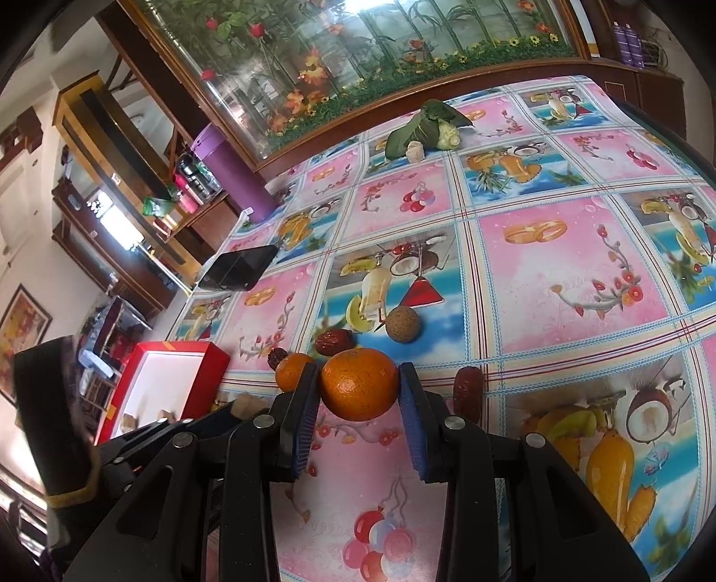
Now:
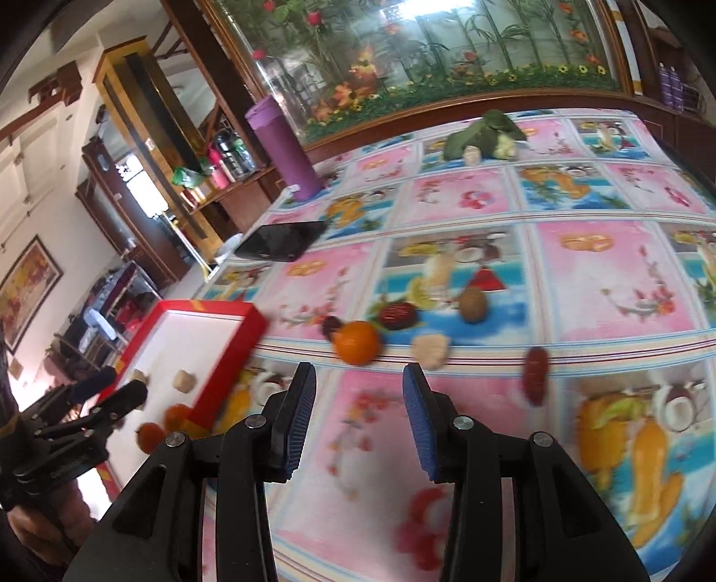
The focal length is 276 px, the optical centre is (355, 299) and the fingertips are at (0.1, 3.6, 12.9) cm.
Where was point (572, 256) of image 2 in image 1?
[517, 251]
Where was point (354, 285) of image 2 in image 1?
[299, 311]
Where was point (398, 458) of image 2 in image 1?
[342, 481]
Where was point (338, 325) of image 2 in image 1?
[282, 356]
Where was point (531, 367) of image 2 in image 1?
[464, 387]
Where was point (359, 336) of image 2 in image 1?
[294, 368]
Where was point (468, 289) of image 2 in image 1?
[403, 305]
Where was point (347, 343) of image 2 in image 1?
[284, 376]
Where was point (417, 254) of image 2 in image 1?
[356, 271]
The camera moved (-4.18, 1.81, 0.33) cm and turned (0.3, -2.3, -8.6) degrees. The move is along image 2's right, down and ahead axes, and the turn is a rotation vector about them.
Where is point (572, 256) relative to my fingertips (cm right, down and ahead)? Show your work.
Same point in image 1: (517, 251)
Lens distortion: too large to triangulate
Estimated depth ≈ 16.4 cm
Right of the camera ≈ 16.9 cm
Down from the camera ≈ -3.3 cm
Offset = (right, down, depth) − fingertips = (16.9, -3.3, 16.4) − (0.1, 3.6, 12.9) = (16.8, -6.9, 3.5) cm
Between the fingers? no
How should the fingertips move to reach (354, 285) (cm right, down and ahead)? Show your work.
Same point in image 1: (299, 311)
Lens distortion: small
Corrected for the turn = (299, 311) rotated by (-0.3, 2.3, 8.6) degrees = (309, 305)
Shift in x = 309 − 354 = -45 px
Pixels from centre = 309 − 355 = -46 px
Depth = (focal length × move right − pixels from centre × move ahead) / shift = (276 × (-4.18) − (-46) × 0.33) / (-45) = (-1153.68 − (-15.18)) / (-45) = -1138.5 / (-45) = 25.3 cm
Right of the camera = (x − centre x) × depth / focal length = (354 − 355) × 25.3 / 276 = -0.1 cm
Down from the camera = (y − centre y) × depth / focal length = (285 − 299) × 25.3 / 276 = -1.3 cm
Offset = (right, down, depth) − fingertips = (-0.1, -1.3, 25.3) − (0.1, 3.6, 12.9) = (-0.2, -4.9, 12.4) cm
Between the fingers? no
